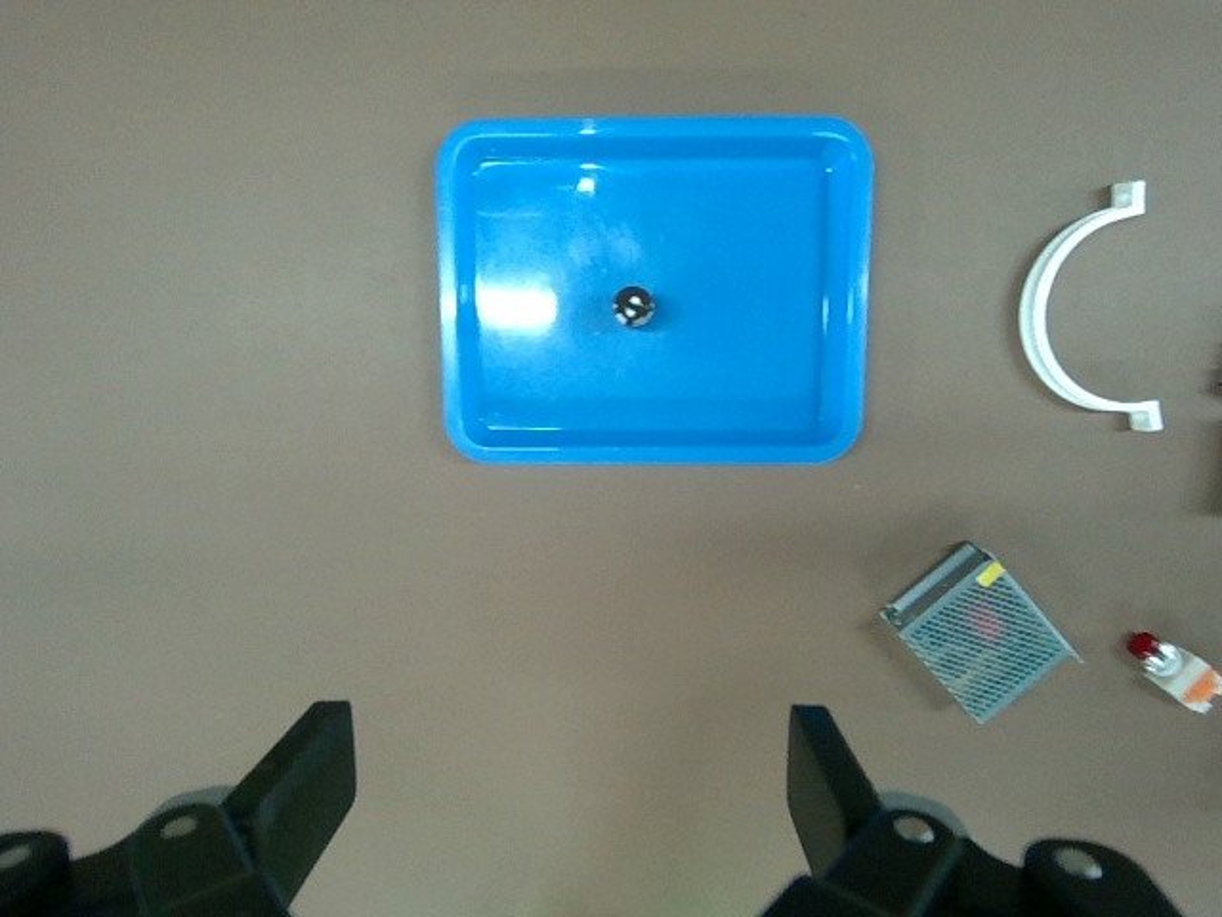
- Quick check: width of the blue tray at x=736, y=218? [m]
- 0.333 m
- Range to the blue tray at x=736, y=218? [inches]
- 23.5 in
